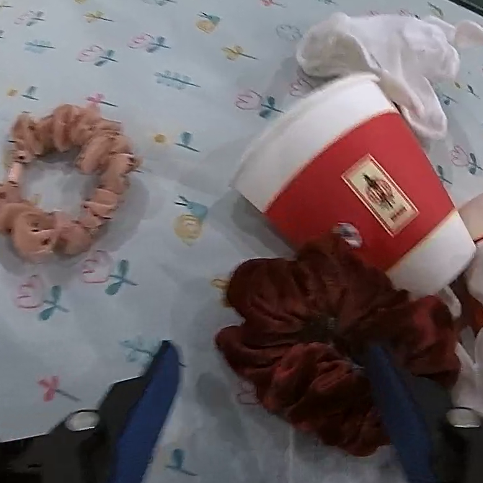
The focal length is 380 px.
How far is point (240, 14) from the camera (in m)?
0.212
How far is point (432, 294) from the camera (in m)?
0.129
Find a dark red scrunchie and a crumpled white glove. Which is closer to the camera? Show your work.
Dark red scrunchie: pixel (321, 338), depth ≈ 12.1 cm
Crumpled white glove: pixel (383, 59), depth ≈ 16.9 cm
Compare the depths: 12.1 < 16.9
Closer: dark red scrunchie
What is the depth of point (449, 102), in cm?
21.4
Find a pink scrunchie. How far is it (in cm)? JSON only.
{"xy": [54, 189], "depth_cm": 14.9}
